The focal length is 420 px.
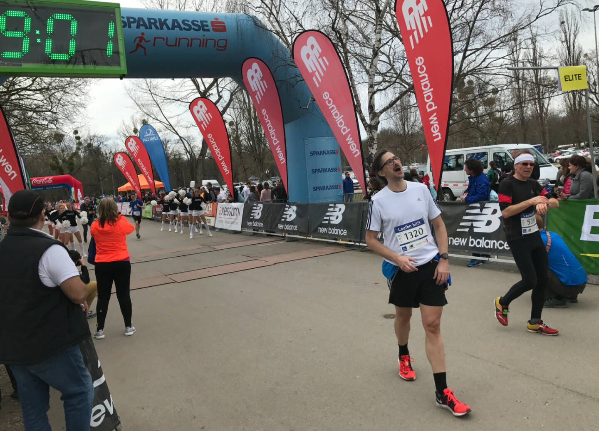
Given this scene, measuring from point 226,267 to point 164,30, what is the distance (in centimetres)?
713

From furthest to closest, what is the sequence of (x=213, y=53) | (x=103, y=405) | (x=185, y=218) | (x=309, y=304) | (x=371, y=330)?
(x=185, y=218) > (x=213, y=53) > (x=309, y=304) > (x=371, y=330) > (x=103, y=405)

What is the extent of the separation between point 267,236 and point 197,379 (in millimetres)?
10032

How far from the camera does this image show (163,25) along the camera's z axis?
38.4 feet

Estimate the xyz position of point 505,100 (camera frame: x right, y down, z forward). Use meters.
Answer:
(17.13, -9.58, 34.66)

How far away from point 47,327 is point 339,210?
8724mm

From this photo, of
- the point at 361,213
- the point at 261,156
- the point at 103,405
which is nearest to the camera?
the point at 103,405

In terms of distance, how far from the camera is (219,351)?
15.3ft

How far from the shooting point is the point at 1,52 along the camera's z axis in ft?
19.9

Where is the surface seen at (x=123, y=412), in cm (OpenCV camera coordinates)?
(-149, 167, 353)

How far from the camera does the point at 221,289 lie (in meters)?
7.49

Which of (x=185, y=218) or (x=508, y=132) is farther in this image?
(x=508, y=132)

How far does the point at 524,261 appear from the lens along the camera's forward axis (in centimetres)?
424

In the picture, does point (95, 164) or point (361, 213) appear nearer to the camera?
point (361, 213)

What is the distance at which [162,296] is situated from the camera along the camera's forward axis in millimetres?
7461

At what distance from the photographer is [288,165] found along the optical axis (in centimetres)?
1450

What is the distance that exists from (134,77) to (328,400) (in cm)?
1168

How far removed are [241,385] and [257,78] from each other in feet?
35.1

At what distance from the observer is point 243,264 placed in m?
9.54

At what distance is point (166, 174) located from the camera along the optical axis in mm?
22328

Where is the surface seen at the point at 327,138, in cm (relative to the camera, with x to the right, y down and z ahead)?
(96, -260, 1404)

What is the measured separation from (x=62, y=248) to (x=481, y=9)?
1477 centimetres
